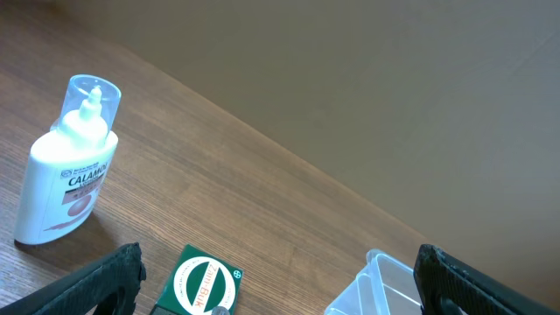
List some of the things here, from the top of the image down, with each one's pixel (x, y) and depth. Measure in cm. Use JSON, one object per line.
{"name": "white lotion bottle", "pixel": [68, 165], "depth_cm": 18.6}
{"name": "green box", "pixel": [199, 282], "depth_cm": 23.8}
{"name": "clear plastic container", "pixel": [386, 286], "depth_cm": 30.7}

